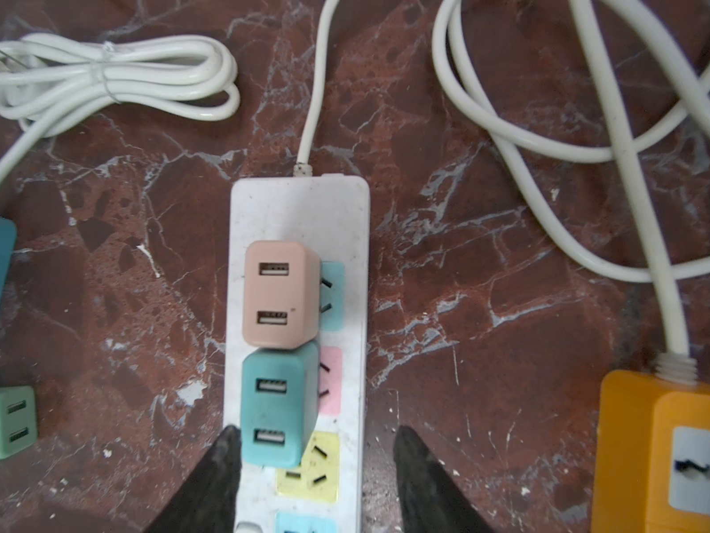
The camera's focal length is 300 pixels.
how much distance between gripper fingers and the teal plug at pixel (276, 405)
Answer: 2.6 cm.
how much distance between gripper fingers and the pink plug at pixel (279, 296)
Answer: 4.9 cm.
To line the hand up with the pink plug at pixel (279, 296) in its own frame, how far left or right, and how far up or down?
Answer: 1.2 cm left, 2.5 cm up.
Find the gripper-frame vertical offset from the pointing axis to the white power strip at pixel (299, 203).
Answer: 4.3 cm up.
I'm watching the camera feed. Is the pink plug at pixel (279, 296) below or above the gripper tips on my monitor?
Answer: Above.
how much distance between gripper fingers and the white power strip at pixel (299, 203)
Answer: 10.9 cm.
